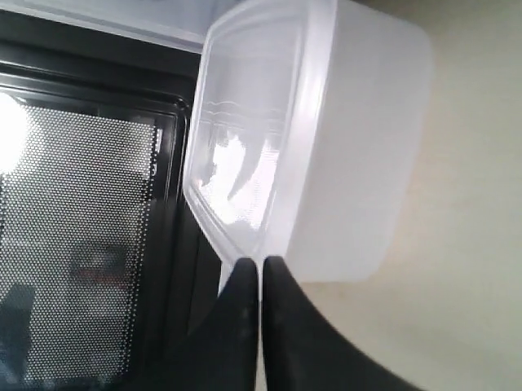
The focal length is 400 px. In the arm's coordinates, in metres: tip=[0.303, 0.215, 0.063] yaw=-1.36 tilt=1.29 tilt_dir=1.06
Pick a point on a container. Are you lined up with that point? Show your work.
Container: at (325, 138)
Where the gripper would land if it went straight down: (455, 294)
Offset right in the image ≈ -0.003 m
Offset up in the image ≈ 0.055 m
Image right, in the arm's axes = (cos(yaw), sin(yaw)) = (cos(-1.36), sin(-1.36)) = (0.209, -0.978)
Image up, in the arm's axes = (-sin(yaw), cos(yaw)) = (0.978, 0.209)
Move = offset right * image right + offset up * image up = -0.003 * (0.209, -0.978) + 0.055 * (0.978, 0.209) = (0.053, 0.014) m
New position = tip + move = (0.303, 0.215) + (0.053, 0.014) = (0.356, 0.229) m
Distance to move = sqrt(0.053^2 + 0.014^2) = 0.055 m
Lined up (within 0.02 m)? 0.055 >= 0.02, so no
